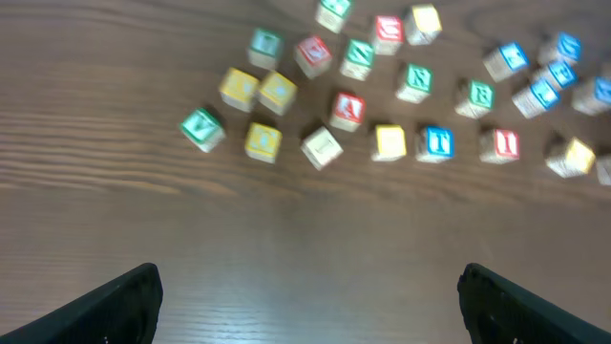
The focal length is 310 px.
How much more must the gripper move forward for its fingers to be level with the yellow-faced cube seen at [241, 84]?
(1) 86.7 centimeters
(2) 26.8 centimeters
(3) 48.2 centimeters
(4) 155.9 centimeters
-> 2
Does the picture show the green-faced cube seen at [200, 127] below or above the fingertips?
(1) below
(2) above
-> 2
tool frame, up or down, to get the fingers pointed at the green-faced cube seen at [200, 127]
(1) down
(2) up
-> 1
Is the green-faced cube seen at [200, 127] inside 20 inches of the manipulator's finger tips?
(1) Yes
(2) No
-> 1
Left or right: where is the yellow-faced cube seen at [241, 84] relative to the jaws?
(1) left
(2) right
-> 1
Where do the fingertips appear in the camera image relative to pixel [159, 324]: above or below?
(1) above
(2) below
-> 1
